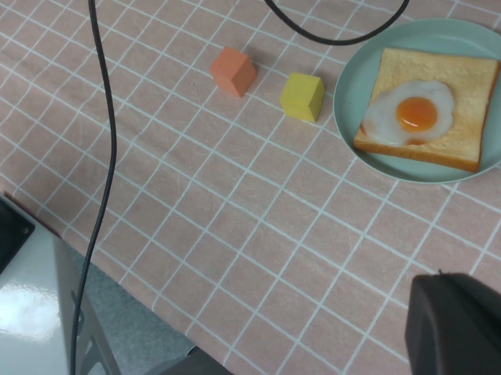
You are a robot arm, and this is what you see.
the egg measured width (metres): 0.081
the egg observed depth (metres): 0.454
